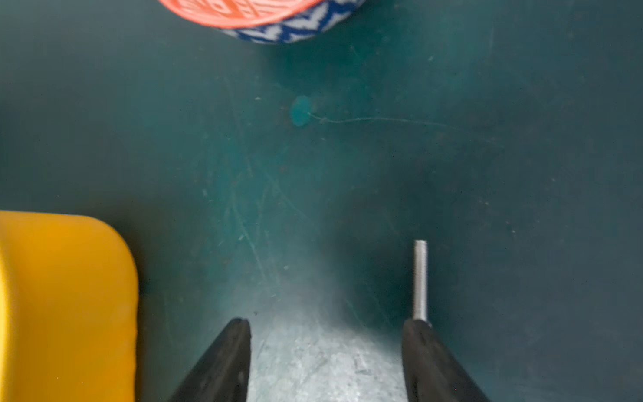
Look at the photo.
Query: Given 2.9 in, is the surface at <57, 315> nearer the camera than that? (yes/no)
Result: no
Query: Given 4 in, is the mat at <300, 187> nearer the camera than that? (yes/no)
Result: no
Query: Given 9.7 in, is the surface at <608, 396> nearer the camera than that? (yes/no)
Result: yes
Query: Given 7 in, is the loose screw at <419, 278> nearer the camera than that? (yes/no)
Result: yes
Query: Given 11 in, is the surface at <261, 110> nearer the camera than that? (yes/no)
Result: yes
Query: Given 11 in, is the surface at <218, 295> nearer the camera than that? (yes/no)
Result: yes
